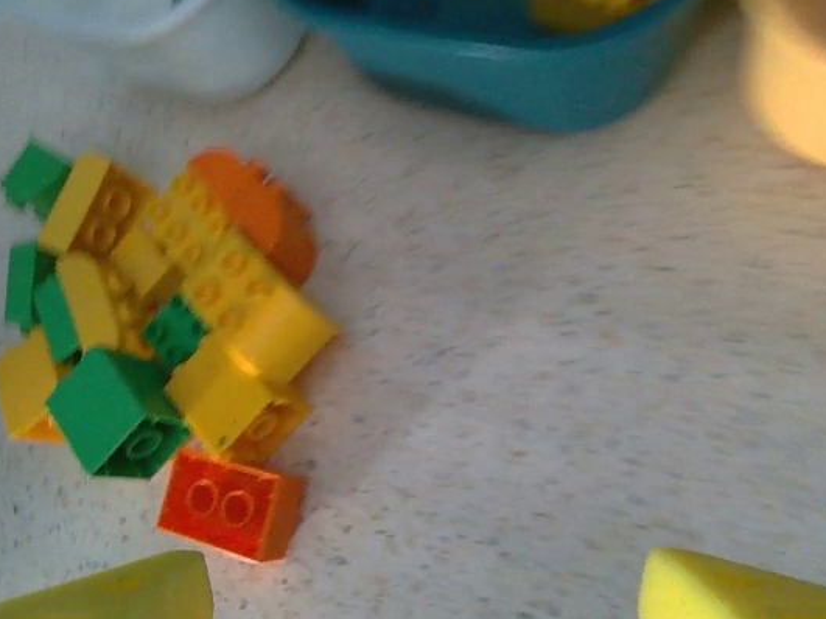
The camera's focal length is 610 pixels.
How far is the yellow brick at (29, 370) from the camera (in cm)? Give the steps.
True span: about 4.6 cm
Endpoints: (29, 333), (29, 440)
Span in the image = 440 - 333 = 107 px
Depth = focal length * true span / span in the image = 610 * 4.6 / 107 = 26.2 cm
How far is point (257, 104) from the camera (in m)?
0.29
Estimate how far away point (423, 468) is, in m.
0.23
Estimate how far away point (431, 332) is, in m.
0.24
